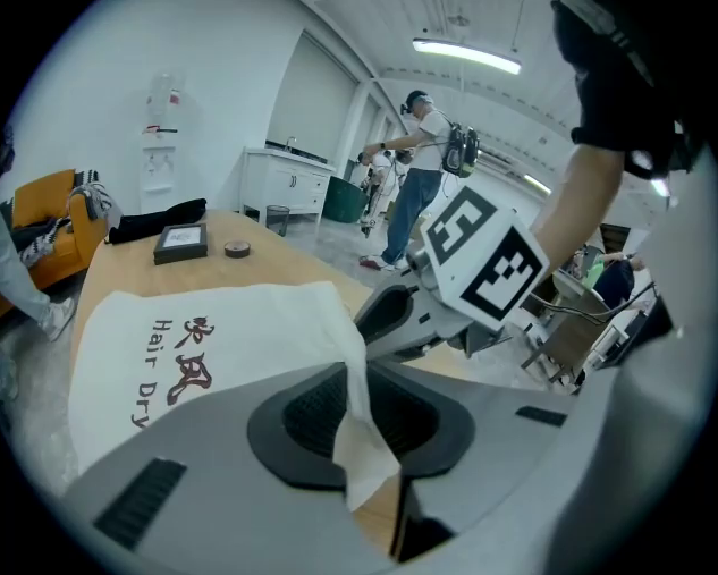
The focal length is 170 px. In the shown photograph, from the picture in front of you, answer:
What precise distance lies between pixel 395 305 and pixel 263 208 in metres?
1.70

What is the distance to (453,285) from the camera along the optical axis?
88mm

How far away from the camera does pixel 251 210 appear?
1.68 m

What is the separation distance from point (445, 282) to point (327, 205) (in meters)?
2.76

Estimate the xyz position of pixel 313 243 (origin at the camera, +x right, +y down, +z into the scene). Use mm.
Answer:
(-448, -437, 1623)

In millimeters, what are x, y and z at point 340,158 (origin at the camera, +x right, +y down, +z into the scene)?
(-317, -2288, 2569)

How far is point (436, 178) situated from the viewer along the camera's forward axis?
1113 mm

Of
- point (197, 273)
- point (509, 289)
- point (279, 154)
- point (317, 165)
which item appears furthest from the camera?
point (317, 165)

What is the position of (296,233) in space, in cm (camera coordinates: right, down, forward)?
(-67.0, -58.4, 172.3)

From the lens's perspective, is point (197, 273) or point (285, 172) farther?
point (285, 172)

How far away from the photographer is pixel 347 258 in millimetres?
1558

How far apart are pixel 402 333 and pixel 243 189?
6.808ft

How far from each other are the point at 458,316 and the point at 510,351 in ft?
5.55

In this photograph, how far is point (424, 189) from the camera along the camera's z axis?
116.4 centimetres

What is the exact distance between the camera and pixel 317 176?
173.5cm

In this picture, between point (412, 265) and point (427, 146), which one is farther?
point (427, 146)

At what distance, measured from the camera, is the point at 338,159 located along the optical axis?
2593 millimetres

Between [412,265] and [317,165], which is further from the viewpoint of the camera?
[317,165]

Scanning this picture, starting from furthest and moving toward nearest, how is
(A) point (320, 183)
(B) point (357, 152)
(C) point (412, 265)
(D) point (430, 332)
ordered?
(B) point (357, 152) > (A) point (320, 183) > (C) point (412, 265) > (D) point (430, 332)

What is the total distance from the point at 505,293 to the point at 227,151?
2094 millimetres

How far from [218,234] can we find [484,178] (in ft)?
18.97

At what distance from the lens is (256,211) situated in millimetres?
1748

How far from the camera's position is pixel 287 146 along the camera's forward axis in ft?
5.12
